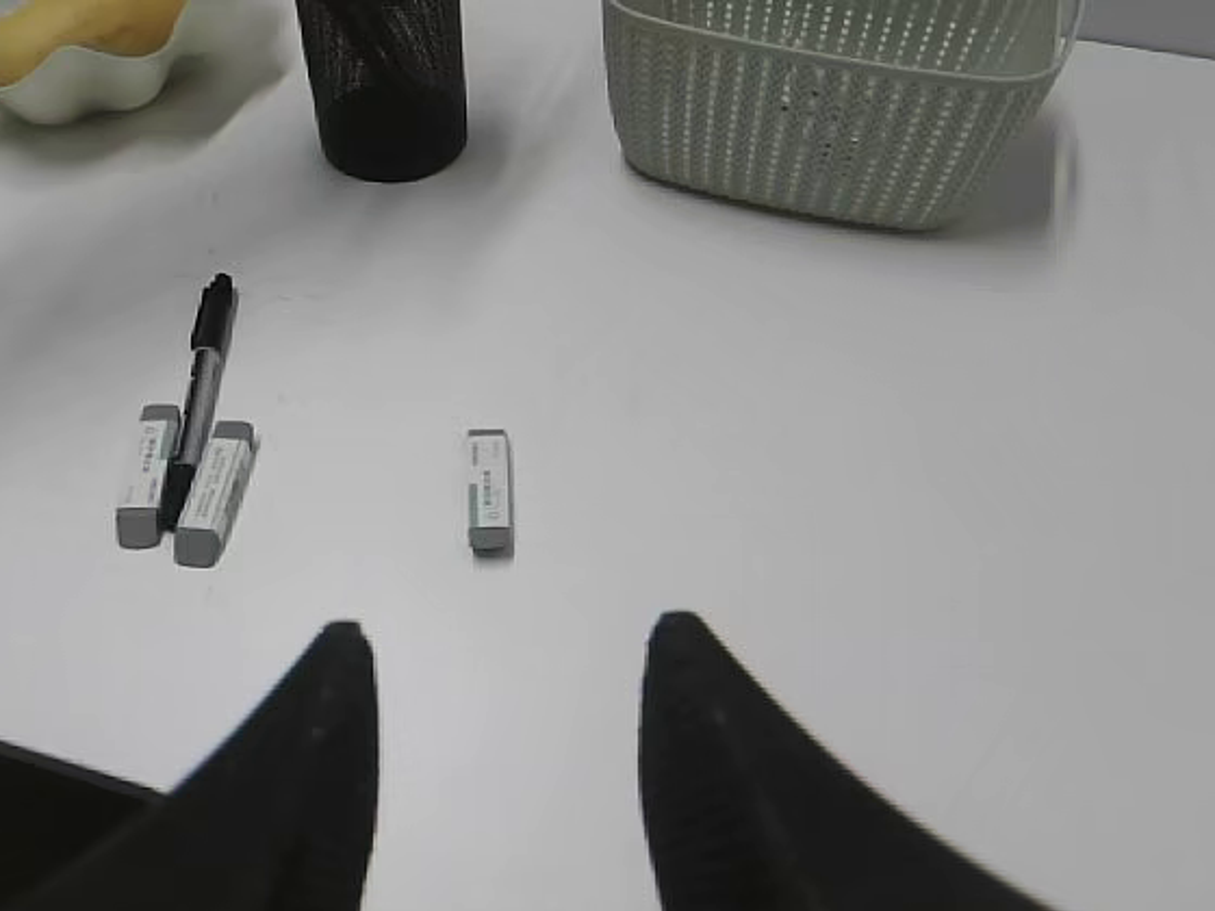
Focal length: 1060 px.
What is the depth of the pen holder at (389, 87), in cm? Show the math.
Physical size ≈ 7.0 cm
Edges: (312, 92), (464, 86)
Size in the image = √((464 − 312)² + (92 − 86)²) = 152 px
Distance = focal length × physical size / size in the image = 1060 × 7.0 / 152 = 48.8 cm
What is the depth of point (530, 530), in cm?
38.9
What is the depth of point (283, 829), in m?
0.078
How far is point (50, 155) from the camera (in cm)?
52.3
